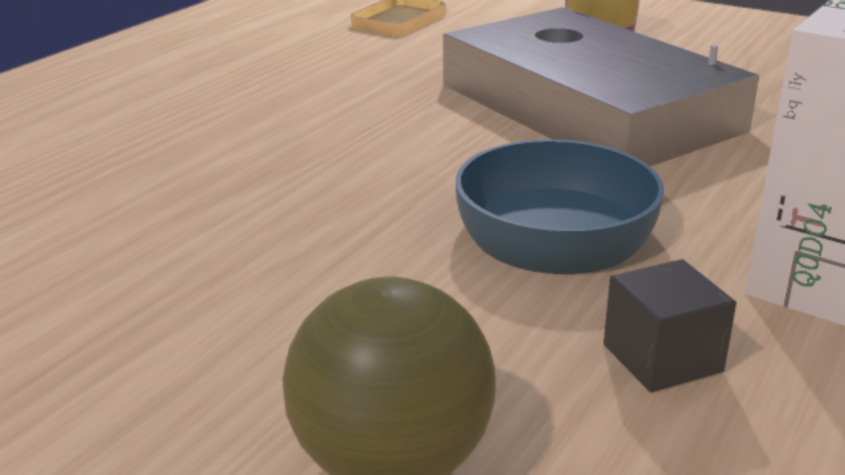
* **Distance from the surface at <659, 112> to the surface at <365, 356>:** 287 mm
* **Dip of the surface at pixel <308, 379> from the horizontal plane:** 63 deg
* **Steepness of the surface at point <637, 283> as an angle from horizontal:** 0 deg
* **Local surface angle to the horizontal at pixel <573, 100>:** 90 deg
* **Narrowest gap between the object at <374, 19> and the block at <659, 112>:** 102 mm
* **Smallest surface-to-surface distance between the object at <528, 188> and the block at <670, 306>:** 42 mm
